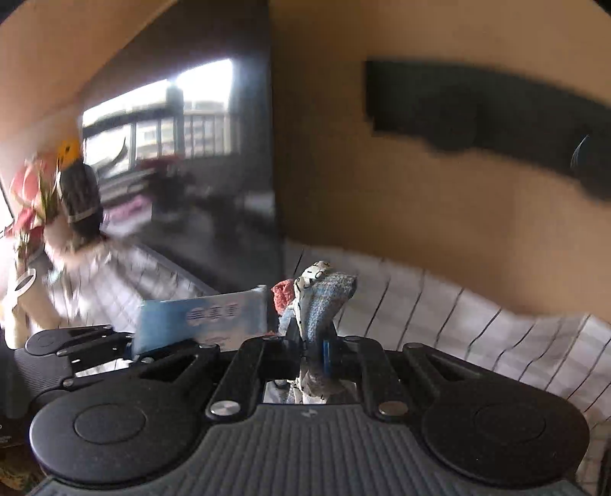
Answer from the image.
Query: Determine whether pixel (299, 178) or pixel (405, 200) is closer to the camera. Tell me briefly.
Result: Going with pixel (405, 200).
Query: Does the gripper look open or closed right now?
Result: It looks closed, or nearly so, with its jaws brought together around some bunched-up patterned fabric.
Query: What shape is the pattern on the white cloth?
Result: Dark lines cross on the cloth to form a grid of squares or rectangles.
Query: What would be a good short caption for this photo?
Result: Robot gripper above a checked cloth
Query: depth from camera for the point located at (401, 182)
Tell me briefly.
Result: Its depth is about 29.6cm.
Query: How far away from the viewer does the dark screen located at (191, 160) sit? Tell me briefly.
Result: Somewhere near 29.4cm.
